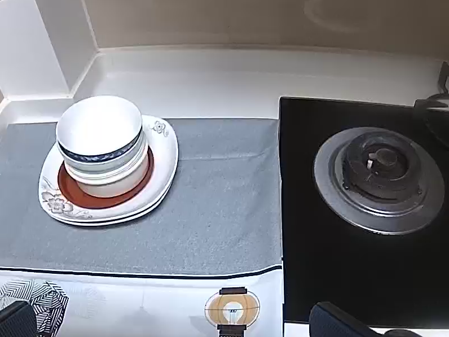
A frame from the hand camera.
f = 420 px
Test: the bowl at [104, 126] width greater than 200 mm? No.
Pick the farther one: the burner at [379, 180] or the large white patterned plate at [160, 134]. The large white patterned plate.
Roughly how far is the orange plate at [73, 192] from the large white patterned plate at [160, 134] in the actual scene? About 159 mm.
